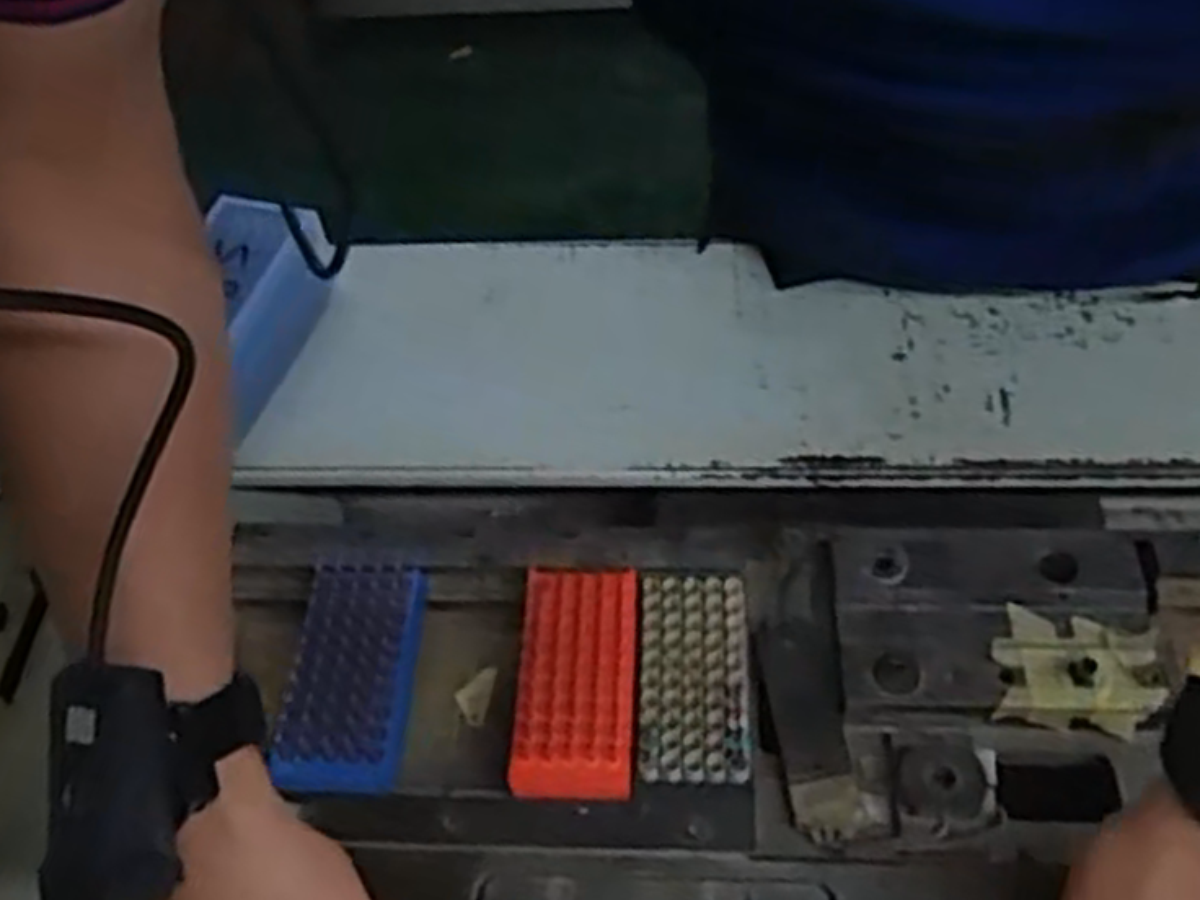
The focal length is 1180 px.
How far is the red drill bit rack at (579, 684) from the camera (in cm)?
55.4
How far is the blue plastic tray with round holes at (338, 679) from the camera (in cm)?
56.4
